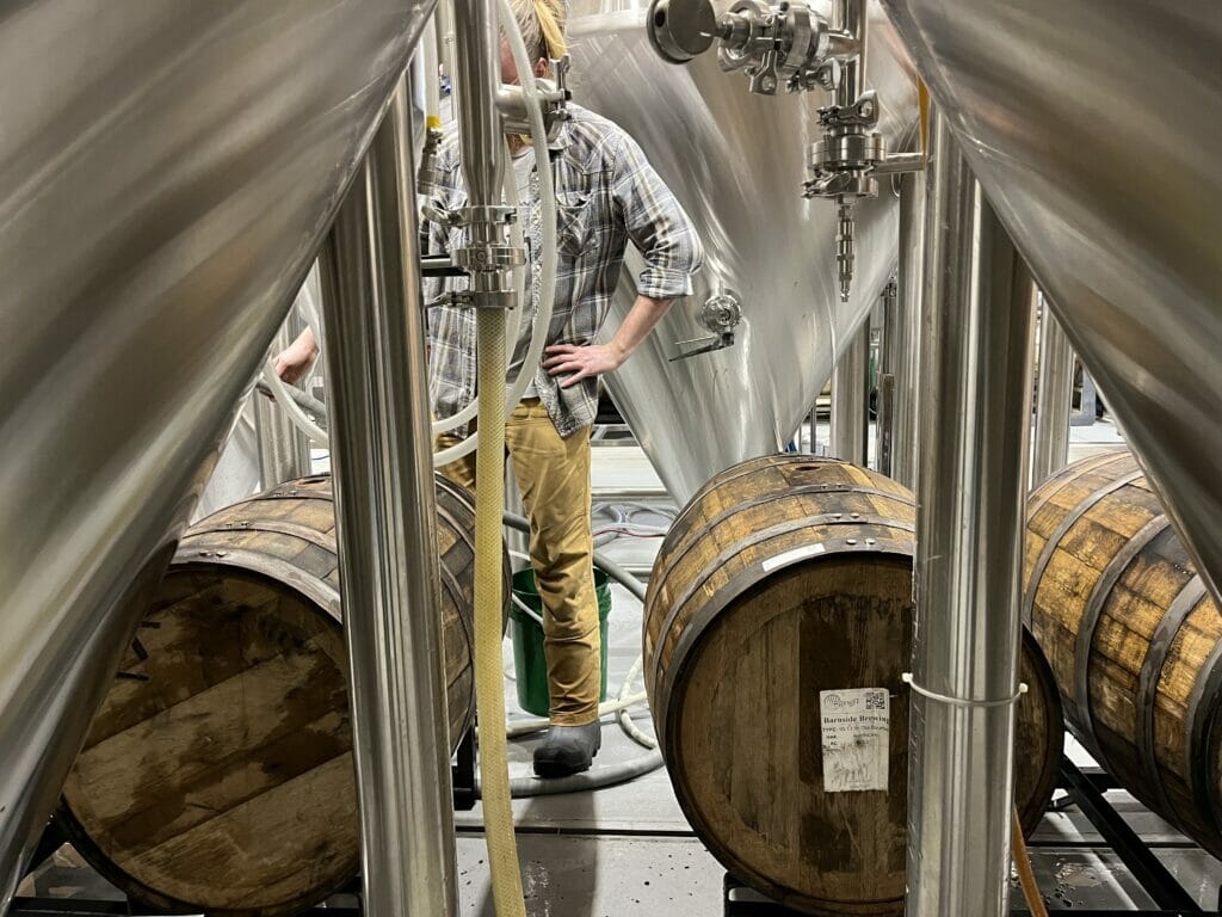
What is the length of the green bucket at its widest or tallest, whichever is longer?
About 0.38 meters, I think.
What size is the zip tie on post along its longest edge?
My estimate is 0.14 meters.
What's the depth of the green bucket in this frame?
Roughly 3.07 meters from the viewpoint.
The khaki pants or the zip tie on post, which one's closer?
The zip tie on post is closer.
